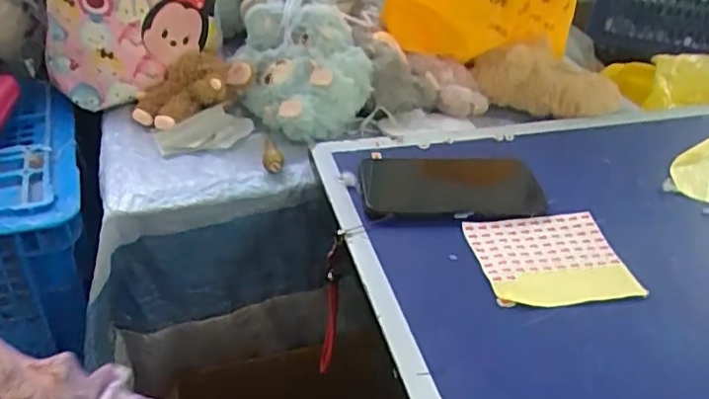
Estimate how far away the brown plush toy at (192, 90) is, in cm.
68.6
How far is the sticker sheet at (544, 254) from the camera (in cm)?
51.2
